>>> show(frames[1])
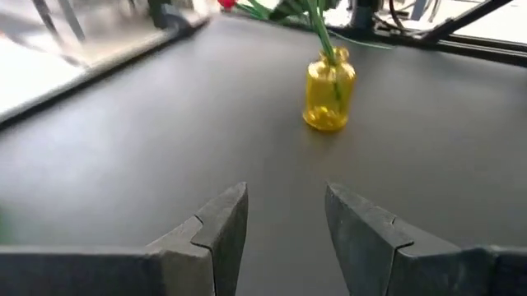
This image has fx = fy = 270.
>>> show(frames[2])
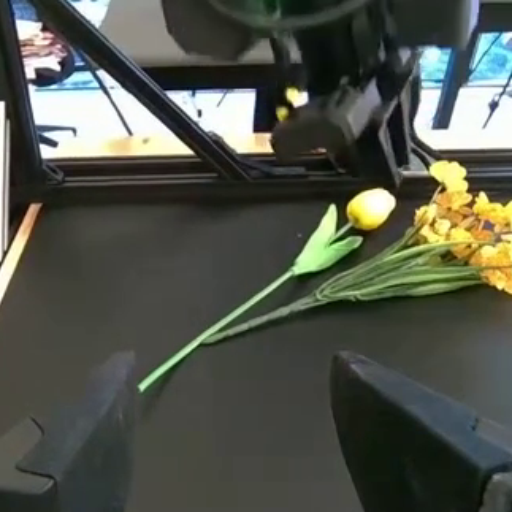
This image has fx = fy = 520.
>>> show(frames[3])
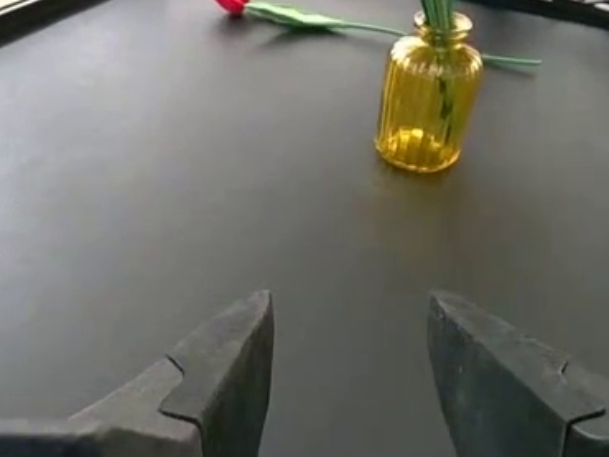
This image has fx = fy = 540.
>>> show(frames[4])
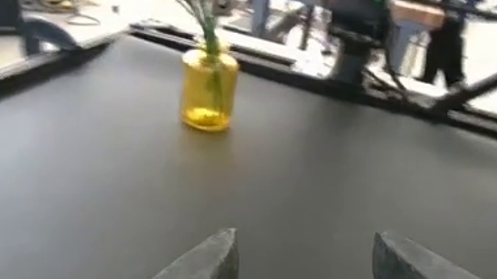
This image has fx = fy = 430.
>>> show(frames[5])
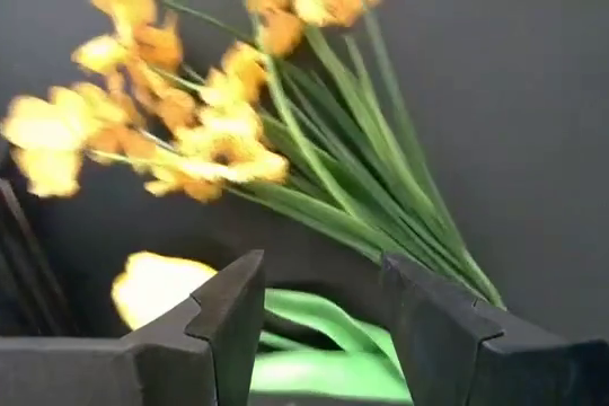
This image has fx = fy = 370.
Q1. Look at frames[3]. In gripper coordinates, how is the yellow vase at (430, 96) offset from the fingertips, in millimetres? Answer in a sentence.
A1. The move is 65 millimetres right, 19 millimetres up and 244 millimetres forward.

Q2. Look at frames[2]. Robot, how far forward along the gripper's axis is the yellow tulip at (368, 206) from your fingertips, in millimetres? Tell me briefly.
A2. Close to 378 millimetres.

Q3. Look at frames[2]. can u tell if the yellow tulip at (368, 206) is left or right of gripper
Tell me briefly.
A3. Should be right.

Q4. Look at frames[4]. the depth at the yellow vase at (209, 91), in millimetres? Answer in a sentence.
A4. That's 476 millimetres.

